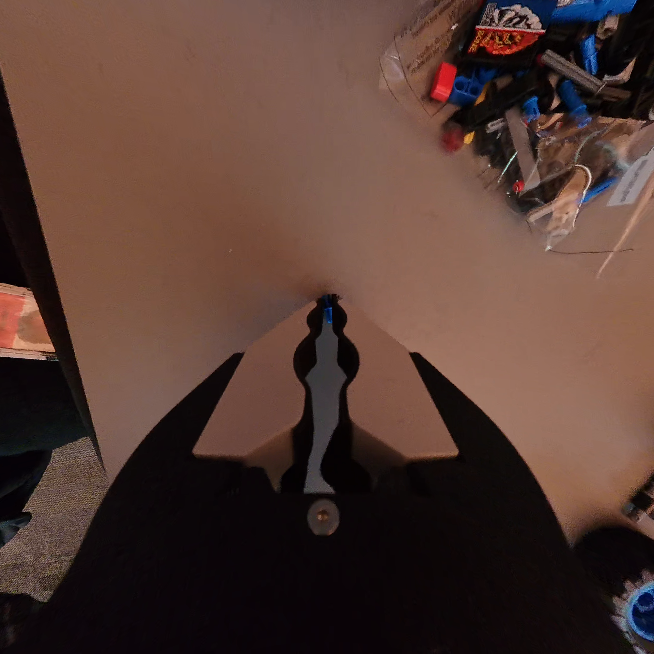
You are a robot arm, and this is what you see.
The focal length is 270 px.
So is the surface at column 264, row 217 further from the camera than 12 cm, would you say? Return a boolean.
true

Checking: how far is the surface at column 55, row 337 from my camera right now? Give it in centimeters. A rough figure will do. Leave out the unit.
19

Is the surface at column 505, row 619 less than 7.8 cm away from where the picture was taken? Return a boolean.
true

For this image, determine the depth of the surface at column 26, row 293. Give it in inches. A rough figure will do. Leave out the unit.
11

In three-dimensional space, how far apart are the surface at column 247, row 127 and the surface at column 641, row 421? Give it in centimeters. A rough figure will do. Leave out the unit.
27

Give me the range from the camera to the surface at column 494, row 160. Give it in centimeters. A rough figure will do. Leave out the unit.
15

